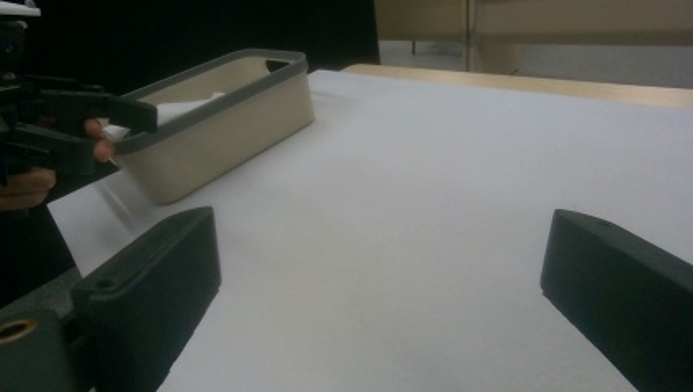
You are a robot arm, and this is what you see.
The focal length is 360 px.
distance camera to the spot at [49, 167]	9 in.
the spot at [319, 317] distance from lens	10 in.
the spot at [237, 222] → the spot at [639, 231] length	13 in.
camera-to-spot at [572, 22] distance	55 in.
